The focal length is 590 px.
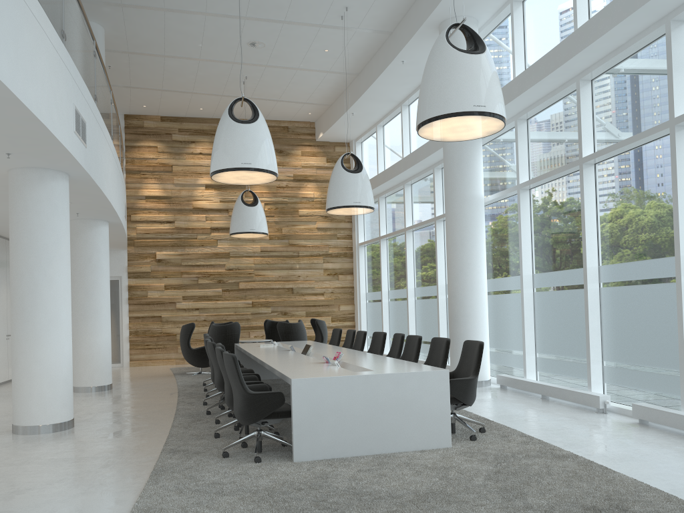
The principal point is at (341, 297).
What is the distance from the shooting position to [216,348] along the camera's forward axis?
6.23 meters

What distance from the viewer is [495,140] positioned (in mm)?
10198

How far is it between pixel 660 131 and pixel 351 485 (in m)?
4.95

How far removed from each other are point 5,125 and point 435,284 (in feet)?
29.6

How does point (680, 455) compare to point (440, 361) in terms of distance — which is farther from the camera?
point (440, 361)

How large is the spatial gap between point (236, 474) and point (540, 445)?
2.79m

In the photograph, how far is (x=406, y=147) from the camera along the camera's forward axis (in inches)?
544

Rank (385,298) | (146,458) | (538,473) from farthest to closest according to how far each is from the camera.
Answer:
(385,298) > (146,458) > (538,473)

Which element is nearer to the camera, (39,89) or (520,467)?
(520,467)

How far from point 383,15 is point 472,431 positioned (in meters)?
8.20

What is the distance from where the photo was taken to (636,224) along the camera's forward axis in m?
6.92

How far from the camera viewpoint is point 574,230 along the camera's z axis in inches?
320

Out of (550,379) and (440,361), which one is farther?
(550,379)

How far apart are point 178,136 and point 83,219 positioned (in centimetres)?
619

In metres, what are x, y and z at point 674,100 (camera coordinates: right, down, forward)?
(3.42, -2.02, 6.08)

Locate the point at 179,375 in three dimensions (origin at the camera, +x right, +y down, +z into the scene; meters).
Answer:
(-3.53, 1.69, 12.84)

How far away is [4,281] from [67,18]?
25.2ft

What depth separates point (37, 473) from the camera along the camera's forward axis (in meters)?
5.10

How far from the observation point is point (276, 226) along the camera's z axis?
16545 millimetres

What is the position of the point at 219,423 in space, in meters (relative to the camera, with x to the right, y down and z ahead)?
(-1.46, 1.50, 7.07)

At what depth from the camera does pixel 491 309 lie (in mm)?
10449

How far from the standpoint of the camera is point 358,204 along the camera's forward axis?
33.4 ft

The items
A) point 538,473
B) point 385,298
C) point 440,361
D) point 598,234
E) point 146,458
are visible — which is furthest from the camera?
point 385,298
